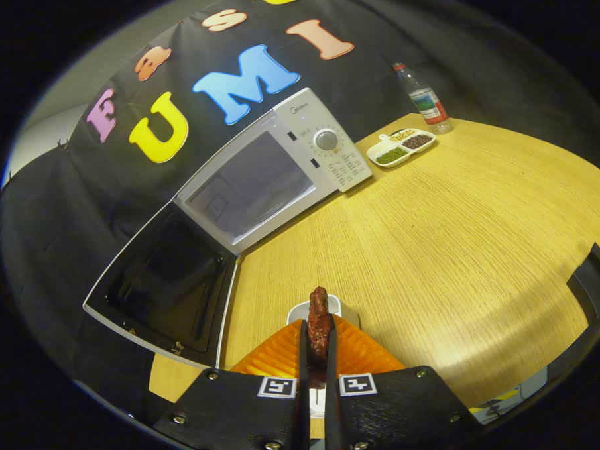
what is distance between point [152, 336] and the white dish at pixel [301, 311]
The Euclidean distance from point [152, 336] to the white dish at pixel [301, 311] measures 8.3 inches.
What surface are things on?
A light wooden table
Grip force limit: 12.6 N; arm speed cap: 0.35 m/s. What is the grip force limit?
The grip force limit is 12.6 N.
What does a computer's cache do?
It keeps often-used data close at hand so it can be reached faster.
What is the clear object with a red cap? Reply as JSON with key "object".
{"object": "bottle"}
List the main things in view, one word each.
microwave, bottle, dish, bowl, letters, table, gripper
